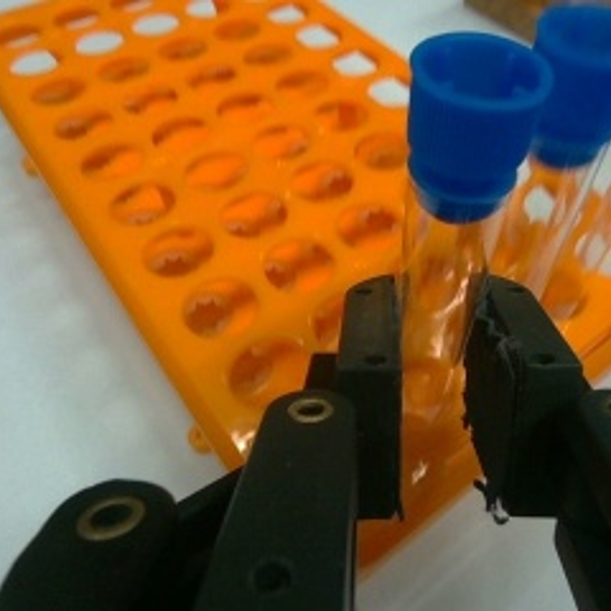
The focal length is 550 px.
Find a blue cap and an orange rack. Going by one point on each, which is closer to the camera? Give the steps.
Blue cap: at (482, 77), depth ≈ 6.1 cm
Orange rack: at (204, 115), depth ≈ 17.7 cm
Depths: 6.1 < 17.7
Closer: blue cap
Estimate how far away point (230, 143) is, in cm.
16.9
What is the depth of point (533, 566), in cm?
14.7
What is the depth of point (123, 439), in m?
0.164
